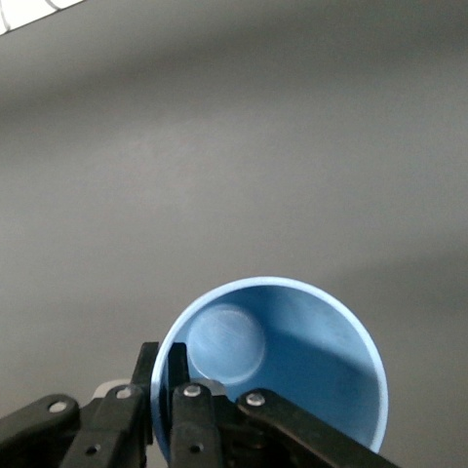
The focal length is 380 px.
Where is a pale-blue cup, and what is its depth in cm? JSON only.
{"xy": [285, 370], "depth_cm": 19.4}
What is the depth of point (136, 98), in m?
0.54
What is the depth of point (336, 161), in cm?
47.2
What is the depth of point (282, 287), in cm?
16.6
